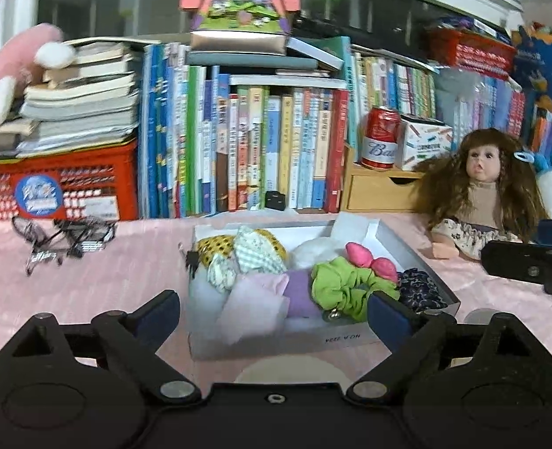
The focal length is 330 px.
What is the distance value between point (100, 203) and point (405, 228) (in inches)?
20.88

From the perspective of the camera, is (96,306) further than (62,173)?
No

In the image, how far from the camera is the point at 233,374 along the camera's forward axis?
276 mm

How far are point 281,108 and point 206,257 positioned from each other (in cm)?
30.2

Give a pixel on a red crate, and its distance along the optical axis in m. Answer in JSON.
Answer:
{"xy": [49, 188], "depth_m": 0.459}

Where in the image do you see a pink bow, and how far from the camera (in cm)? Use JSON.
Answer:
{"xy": [370, 261], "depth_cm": 34.5}

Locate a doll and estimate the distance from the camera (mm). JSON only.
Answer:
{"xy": [480, 197], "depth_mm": 479}

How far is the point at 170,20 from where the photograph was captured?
642mm

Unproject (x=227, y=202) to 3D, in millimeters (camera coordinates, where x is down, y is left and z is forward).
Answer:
(-40, 89, 594)

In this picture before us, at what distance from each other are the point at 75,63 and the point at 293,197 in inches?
18.28

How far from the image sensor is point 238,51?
1.599 ft

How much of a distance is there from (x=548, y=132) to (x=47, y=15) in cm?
126.0

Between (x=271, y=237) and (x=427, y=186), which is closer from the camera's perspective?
(x=271, y=237)

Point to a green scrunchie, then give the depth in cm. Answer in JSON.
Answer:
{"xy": [344, 285], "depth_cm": 32.9}

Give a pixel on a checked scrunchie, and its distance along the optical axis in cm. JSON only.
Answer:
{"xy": [256, 250], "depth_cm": 35.4}

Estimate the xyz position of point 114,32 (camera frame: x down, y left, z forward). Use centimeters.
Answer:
(-46.8, 39.8, 63.4)

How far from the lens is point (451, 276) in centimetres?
43.0

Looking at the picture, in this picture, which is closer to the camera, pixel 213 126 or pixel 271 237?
pixel 271 237

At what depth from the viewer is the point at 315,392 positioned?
0.062 m

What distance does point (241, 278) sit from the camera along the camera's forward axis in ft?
1.025

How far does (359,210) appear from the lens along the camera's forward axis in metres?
0.617

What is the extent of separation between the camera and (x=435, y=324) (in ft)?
0.287

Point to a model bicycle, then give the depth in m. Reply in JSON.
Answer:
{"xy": [62, 237], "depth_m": 0.433}
